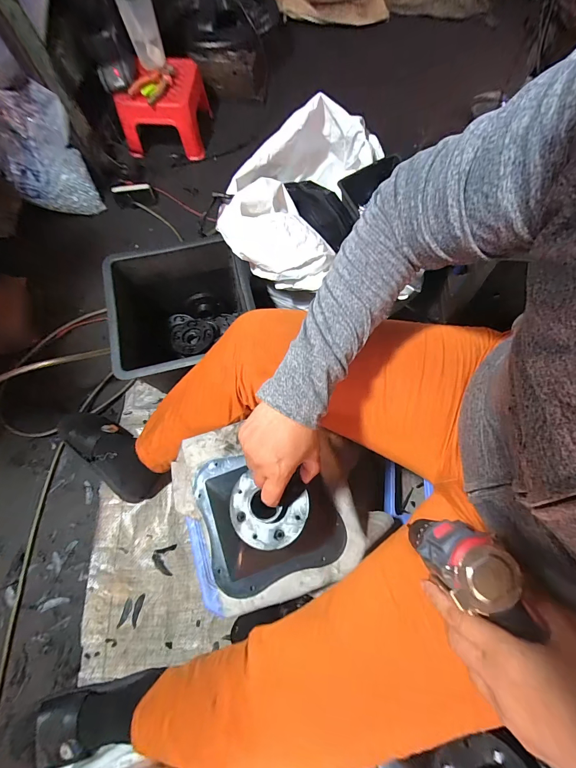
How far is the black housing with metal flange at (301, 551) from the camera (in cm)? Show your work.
Endpoints: (205, 527), (345, 528)
True size ≈ 18.2 cm
Size in pixels = √((345 − 205)² + (528 − 527)²) = 140 px
Focal length ≈ 330 px
Depth = focal length × true size / size in pixels = 330 × 18.2 / 140 = 42.9 cm
